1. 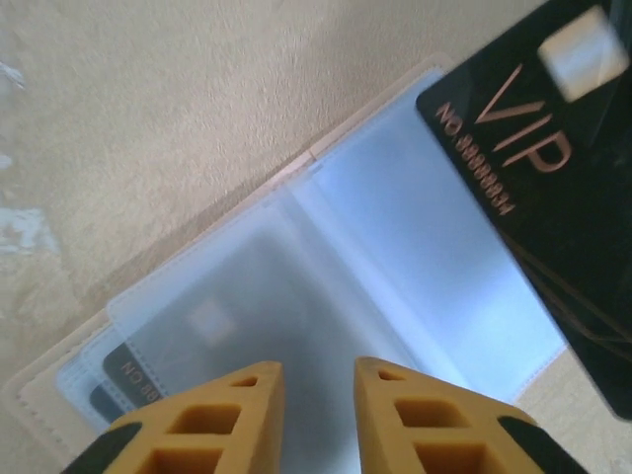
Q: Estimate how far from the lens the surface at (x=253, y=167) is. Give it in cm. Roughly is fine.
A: 12 centimeters
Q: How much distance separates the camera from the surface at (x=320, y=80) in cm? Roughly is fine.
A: 12 centimeters
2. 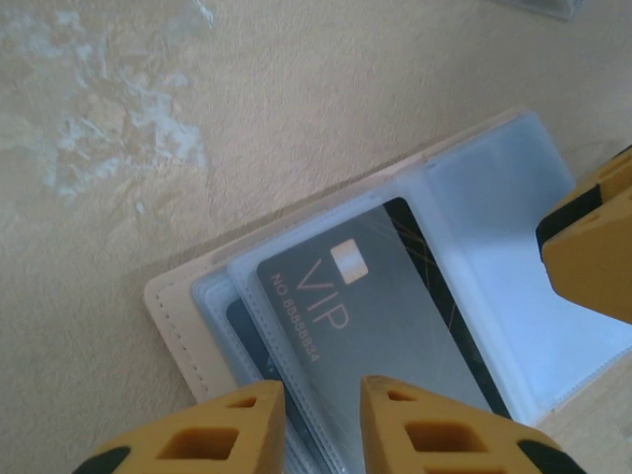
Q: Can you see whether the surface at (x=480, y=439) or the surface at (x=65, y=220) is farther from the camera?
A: The surface at (x=65, y=220)
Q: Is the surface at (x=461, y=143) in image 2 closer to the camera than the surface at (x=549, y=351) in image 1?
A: No
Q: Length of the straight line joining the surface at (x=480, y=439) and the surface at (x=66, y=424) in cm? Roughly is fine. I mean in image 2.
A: 9 centimeters
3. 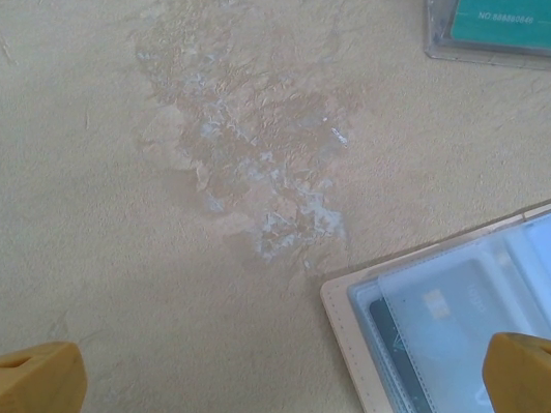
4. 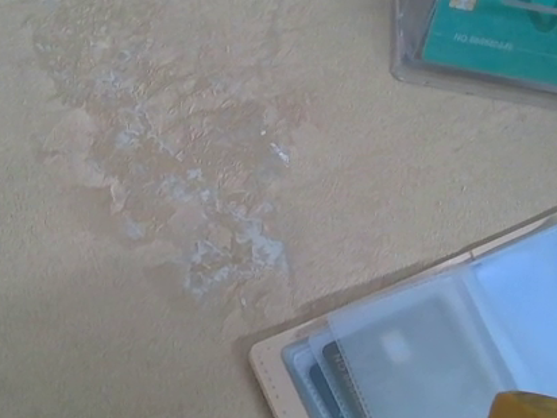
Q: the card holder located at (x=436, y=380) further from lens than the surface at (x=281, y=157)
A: No
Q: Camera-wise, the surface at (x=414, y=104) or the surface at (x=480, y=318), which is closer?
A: The surface at (x=480, y=318)
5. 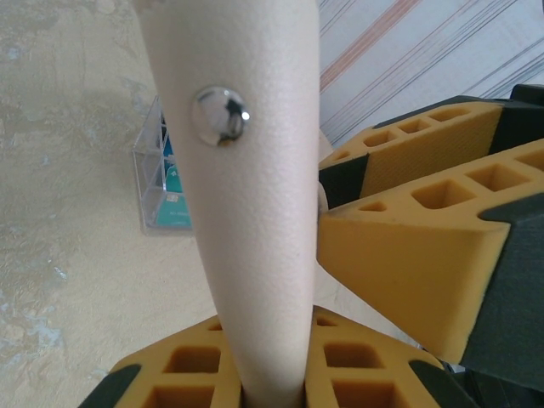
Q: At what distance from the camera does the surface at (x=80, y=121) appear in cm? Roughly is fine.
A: 31 centimeters
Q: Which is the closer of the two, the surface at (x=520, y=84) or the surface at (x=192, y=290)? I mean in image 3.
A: The surface at (x=192, y=290)
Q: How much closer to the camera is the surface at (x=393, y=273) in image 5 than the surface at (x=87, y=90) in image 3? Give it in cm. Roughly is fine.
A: 13 centimeters
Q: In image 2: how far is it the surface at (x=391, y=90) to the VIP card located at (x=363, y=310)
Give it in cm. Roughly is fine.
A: 8 centimeters
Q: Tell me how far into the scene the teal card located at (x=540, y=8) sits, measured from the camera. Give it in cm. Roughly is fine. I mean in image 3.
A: 20 centimeters
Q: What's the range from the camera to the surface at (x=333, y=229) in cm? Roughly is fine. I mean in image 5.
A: 8 centimeters
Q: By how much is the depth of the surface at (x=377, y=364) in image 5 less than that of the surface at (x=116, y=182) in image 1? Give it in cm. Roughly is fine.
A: 4 centimeters
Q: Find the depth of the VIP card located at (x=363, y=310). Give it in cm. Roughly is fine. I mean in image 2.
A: 12 centimeters
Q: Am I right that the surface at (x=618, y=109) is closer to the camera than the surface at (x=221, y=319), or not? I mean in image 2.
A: No
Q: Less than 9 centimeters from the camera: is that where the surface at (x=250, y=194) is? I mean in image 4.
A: No
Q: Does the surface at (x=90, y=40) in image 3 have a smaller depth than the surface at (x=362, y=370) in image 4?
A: No
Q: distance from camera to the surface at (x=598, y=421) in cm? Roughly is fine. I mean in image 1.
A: 13 centimeters
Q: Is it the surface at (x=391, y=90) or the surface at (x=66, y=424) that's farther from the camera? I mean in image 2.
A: The surface at (x=391, y=90)
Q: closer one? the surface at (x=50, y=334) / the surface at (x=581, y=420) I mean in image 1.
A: The surface at (x=50, y=334)
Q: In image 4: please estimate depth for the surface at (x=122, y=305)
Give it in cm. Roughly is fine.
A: 19 centimeters
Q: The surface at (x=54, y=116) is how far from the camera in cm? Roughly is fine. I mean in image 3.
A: 20 centimeters
